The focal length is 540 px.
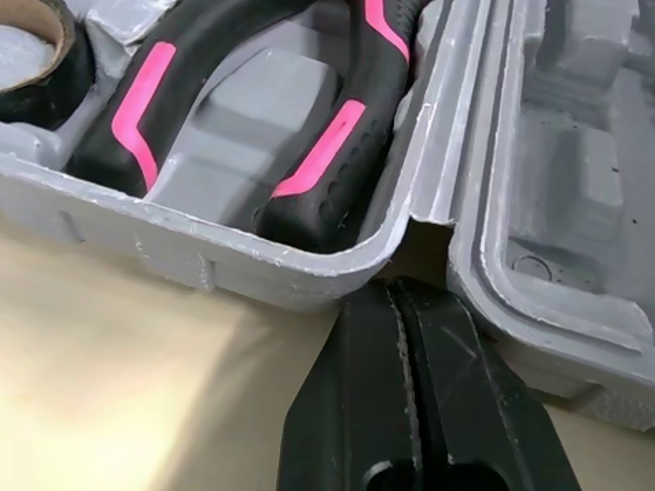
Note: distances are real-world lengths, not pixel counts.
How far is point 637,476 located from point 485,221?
0.046 meters

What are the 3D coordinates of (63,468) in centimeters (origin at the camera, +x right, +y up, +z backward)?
(-3.6, -3.1, -7.5)

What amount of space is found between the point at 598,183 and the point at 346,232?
0.054 meters

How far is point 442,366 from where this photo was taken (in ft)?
0.221

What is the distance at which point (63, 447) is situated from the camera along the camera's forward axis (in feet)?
0.250

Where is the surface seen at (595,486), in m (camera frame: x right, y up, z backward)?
(0.041, -0.037, -0.080)

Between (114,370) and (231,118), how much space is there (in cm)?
5.4

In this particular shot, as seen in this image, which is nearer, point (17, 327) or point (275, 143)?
point (17, 327)

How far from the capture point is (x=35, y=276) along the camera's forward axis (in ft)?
0.286

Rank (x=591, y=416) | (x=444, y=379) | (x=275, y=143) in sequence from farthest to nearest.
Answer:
(x=275, y=143)
(x=591, y=416)
(x=444, y=379)

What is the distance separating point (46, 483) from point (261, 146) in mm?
67

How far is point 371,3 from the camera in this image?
12.0 centimetres

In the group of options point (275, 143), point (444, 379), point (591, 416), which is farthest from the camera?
point (275, 143)

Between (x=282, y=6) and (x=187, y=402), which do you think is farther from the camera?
(x=282, y=6)

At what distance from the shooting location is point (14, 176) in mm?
82

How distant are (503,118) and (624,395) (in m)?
0.054

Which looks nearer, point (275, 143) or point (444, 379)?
point (444, 379)

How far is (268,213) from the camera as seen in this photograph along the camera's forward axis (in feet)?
0.281

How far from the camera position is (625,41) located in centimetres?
13.2

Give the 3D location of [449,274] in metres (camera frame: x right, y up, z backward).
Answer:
(0.019, -0.005, -0.081)

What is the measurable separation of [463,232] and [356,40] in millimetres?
55

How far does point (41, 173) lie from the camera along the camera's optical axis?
3.28 inches

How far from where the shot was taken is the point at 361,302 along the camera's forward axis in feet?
0.268
